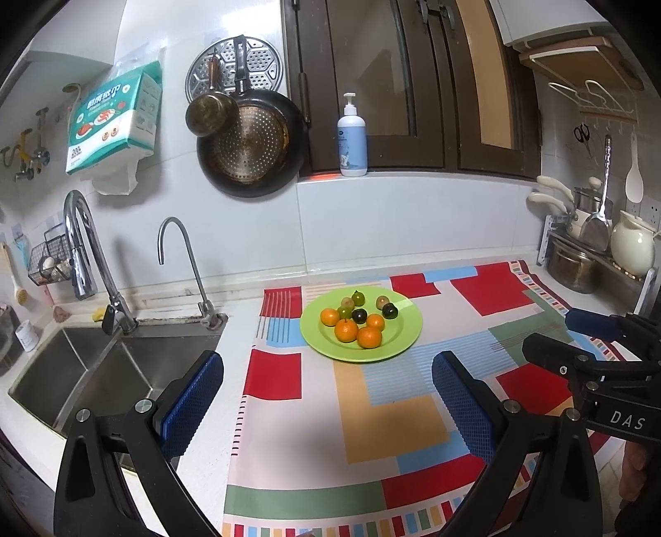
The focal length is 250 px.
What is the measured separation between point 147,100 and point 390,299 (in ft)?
2.137

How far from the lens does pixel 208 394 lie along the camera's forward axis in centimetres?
9.0

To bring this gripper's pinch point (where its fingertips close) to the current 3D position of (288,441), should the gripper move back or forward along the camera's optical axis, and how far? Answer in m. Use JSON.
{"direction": "forward", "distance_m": 0.130}

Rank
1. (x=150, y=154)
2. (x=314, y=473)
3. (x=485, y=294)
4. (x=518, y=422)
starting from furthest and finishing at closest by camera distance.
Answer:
(x=485, y=294) → (x=150, y=154) → (x=314, y=473) → (x=518, y=422)

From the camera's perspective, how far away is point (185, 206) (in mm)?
481

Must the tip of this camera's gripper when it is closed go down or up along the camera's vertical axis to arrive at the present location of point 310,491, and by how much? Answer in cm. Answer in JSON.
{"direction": "down", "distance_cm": 18.9}

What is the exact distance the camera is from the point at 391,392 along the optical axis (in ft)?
1.036

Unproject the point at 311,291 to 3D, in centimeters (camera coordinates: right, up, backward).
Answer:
(-3.6, -2.3, -55.7)

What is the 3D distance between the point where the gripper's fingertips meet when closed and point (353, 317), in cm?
32.4

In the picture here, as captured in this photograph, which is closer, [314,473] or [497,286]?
[314,473]

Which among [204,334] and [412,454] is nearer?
[412,454]

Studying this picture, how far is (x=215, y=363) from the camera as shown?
10.0cm

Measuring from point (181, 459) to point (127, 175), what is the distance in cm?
52.8

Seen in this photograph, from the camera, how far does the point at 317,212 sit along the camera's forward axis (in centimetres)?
51.8

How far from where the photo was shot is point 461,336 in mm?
393

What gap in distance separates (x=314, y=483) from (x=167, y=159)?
0.624m

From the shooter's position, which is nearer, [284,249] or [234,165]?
[234,165]

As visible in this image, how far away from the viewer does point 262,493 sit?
0.640 ft

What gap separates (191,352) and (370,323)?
1.158 ft

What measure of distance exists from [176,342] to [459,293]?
633 millimetres

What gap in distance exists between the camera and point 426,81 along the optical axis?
440mm

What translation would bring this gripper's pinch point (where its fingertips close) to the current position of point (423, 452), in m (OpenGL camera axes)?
(0.110, -0.163, -0.098)

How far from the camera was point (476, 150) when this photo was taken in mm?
523

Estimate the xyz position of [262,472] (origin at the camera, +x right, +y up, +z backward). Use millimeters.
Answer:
(-74, -217, -220)

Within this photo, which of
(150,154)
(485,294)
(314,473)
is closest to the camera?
(314,473)

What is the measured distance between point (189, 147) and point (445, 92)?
0.614 metres

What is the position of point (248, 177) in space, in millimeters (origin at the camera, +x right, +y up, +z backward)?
(-149, 194, -435)
